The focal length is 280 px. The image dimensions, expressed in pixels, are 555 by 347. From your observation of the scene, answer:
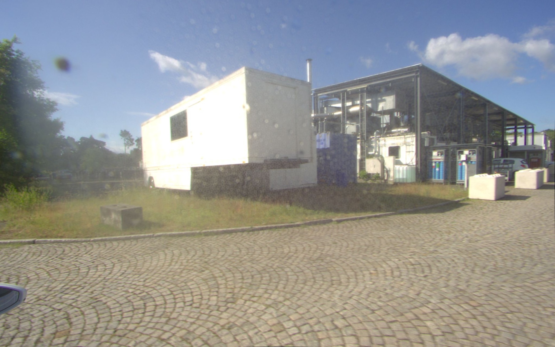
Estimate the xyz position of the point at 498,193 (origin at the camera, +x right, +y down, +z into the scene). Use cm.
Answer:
(798, 49, 1025)

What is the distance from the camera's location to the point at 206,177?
39.2ft

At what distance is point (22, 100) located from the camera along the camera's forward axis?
21.1 m

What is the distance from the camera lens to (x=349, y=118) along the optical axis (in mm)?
21767

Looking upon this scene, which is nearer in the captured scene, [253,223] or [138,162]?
[253,223]

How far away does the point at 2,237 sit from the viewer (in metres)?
6.07

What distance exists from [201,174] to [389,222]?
7.18 meters

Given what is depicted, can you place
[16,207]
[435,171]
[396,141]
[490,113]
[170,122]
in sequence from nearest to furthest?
[16,207] < [170,122] < [435,171] < [396,141] < [490,113]

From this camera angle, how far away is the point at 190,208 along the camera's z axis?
879 cm

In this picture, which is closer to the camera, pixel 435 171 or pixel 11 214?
pixel 11 214

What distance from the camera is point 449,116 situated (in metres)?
27.2

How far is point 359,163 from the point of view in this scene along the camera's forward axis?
66.2ft

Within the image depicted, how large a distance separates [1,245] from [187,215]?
3687 millimetres

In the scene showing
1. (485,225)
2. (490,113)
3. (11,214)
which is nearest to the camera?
(485,225)

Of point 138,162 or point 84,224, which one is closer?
point 84,224

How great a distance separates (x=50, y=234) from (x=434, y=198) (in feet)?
36.7

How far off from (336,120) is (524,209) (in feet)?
53.4

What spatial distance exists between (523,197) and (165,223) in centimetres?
1276

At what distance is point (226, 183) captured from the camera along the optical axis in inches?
481

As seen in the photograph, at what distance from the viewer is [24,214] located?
7.96 meters

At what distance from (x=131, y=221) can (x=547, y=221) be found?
9769 millimetres

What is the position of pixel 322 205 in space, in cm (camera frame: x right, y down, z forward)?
(133, 75, 838)

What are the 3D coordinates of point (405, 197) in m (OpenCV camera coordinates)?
(4.39, 0.62, 9.77)
